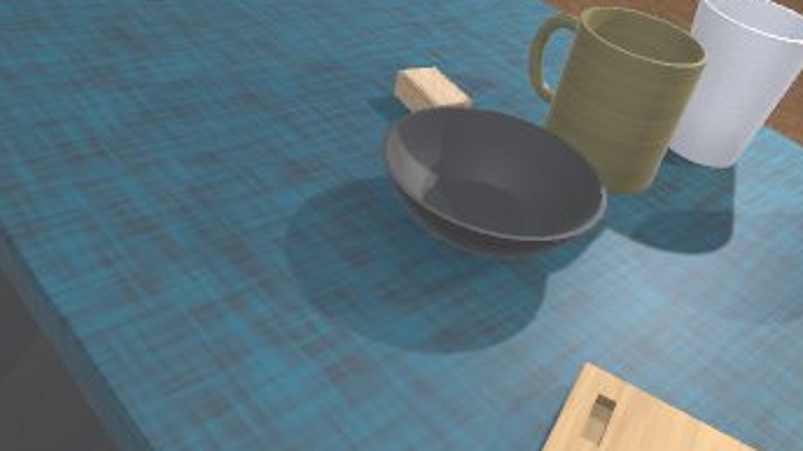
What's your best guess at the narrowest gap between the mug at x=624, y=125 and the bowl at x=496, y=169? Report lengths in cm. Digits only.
2.6
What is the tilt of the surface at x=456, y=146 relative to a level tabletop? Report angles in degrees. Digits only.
51
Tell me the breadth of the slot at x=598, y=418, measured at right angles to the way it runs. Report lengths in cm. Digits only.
0.9
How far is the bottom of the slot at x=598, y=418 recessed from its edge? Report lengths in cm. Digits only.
0.6
